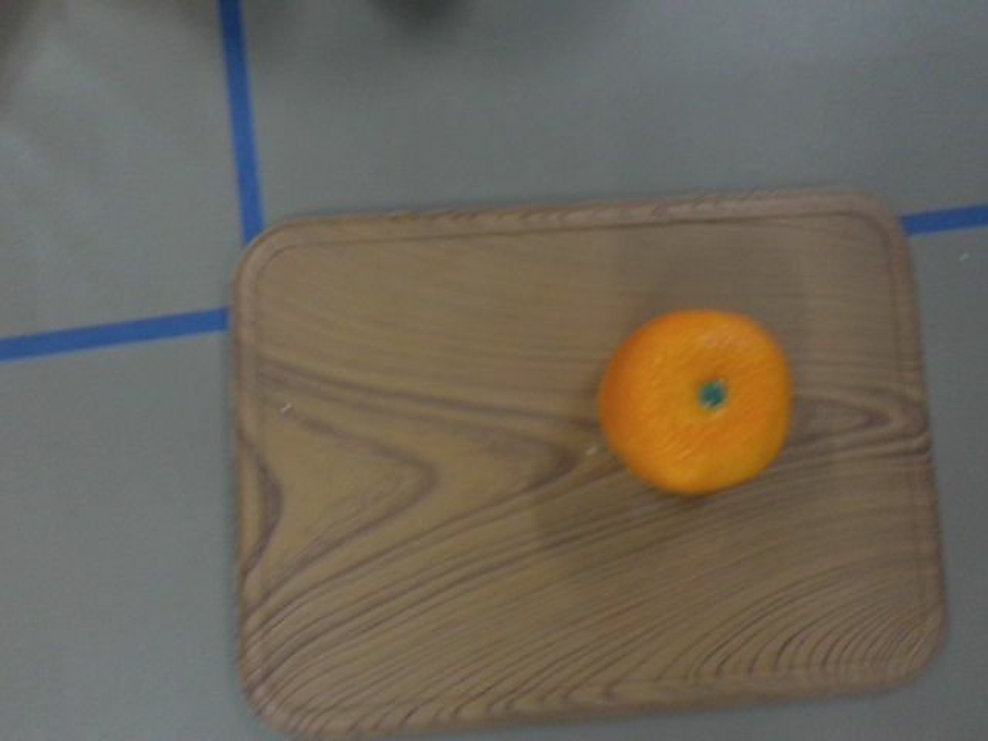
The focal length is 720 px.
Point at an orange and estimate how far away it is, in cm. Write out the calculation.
Pixel: (695, 400)
Opposite edges: (598, 402), (791, 402)
Size in the image = 791 - 598 = 193 px
Real size ≈ 7.0 cm
Depth = focal length * real size / size in the image = 720 * 7.0 / 193 = 26.1 cm
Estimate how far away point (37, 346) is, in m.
0.307
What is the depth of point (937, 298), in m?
0.329
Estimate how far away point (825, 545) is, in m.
0.306
